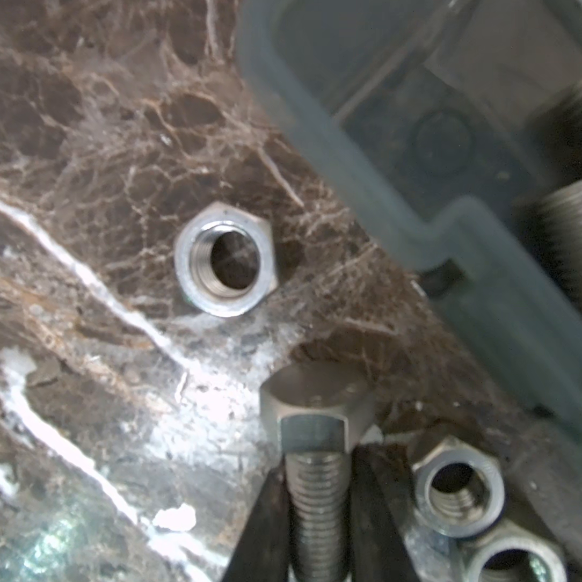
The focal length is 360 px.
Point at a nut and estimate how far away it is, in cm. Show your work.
Pixel: (212, 297)
Edges: (175, 265), (274, 252)
Span in pixels = sqrt((274 - 175)^2 + (265 - 252)^2) = 100 px
Physical span ≈ 2.3 cm
Distance = focal length * physical span / span in pixels = 360 * 2.3 / 100 = 8.3 cm
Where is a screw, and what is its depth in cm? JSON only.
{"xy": [316, 397], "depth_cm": 7.9}
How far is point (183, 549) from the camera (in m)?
0.10
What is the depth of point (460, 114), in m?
0.09
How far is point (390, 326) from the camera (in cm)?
9.4
